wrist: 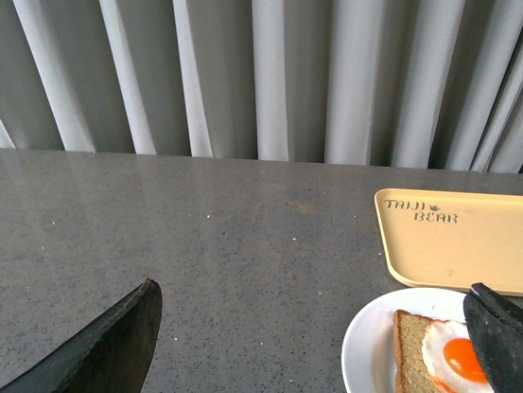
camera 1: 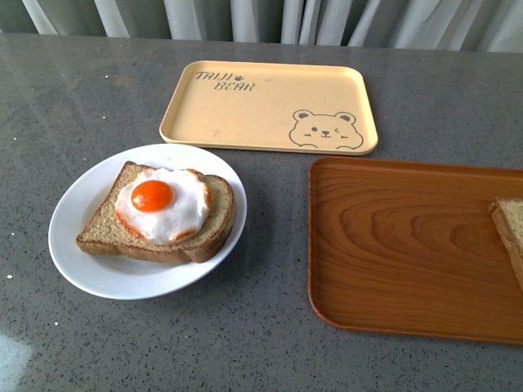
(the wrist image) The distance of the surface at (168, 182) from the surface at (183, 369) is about 390 mm.
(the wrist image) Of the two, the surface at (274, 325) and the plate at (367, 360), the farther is the surface at (274, 325).
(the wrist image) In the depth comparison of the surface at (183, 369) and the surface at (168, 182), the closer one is the surface at (183, 369).
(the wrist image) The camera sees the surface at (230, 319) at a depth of 394 mm.
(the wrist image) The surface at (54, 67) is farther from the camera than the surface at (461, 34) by 104 mm.
